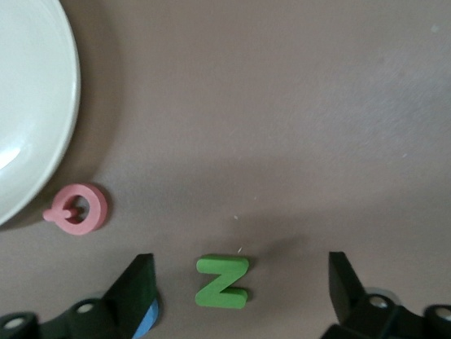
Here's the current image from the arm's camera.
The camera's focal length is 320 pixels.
<question>Determine if the end effector, advanced 43 mm along its pointing direction, would still be short of the cream plate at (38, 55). (Y/N)</question>
<answer>Y</answer>
<question>How much should the claw move across and up or down to aim at the cream plate (millimetres)?</question>
<answer>136 mm left, 113 mm up</answer>
